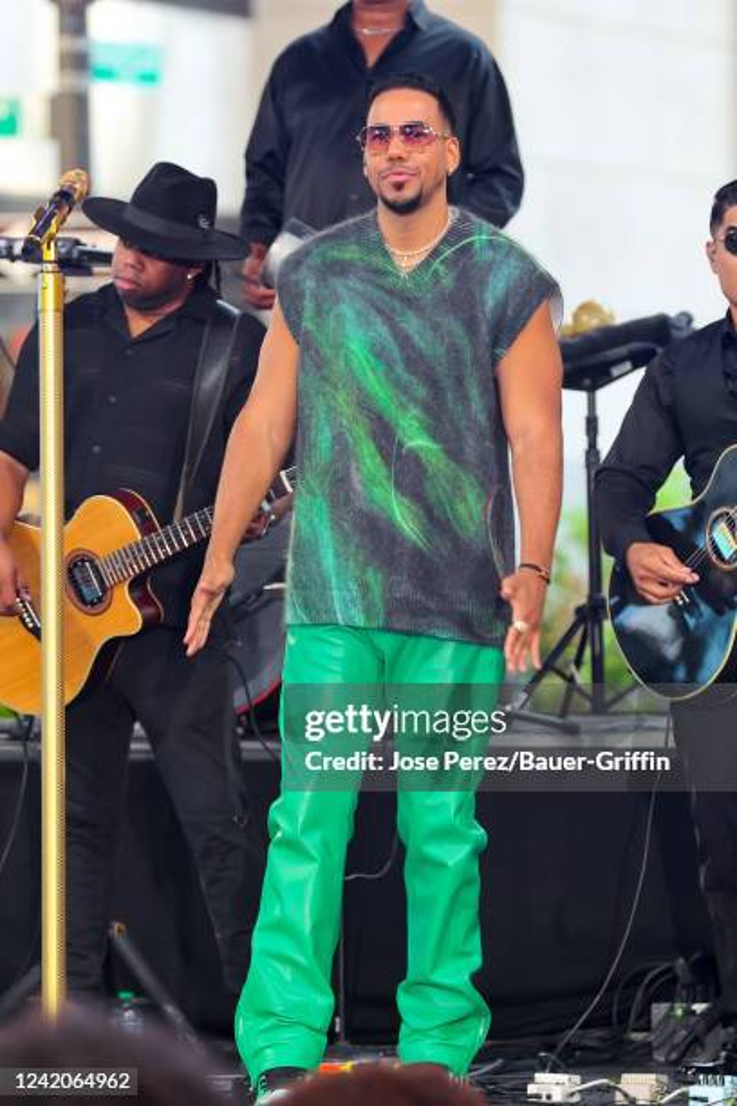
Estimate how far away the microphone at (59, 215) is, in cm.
798.6
